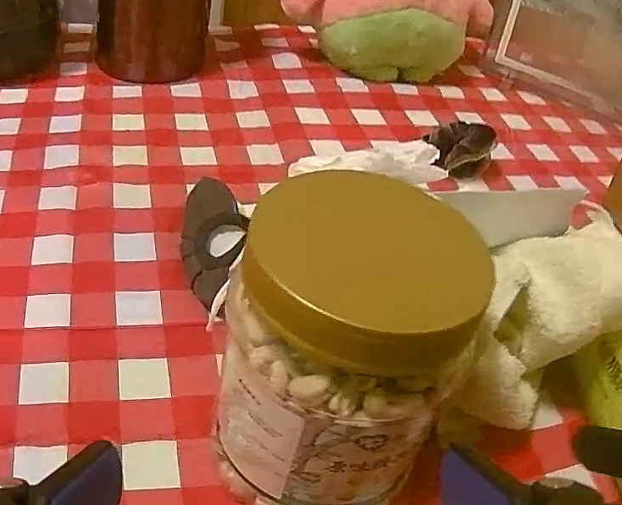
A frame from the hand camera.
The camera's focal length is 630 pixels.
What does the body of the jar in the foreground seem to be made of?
Clear plastic
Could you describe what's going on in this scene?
A clear jar of pale nuts or similar pieces with a gold lid stands on a red and white checked tablecloth. Around it are a pale fuzzy cloth, some crumpled white material and a dark object with a ring-shaped part. Farther back are dark containers and part of a pink and green plush toy.
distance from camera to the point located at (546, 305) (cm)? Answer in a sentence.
The distance between the lens and the point located at (546, 305) is 30.5 cm.
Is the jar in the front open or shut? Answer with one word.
Shut
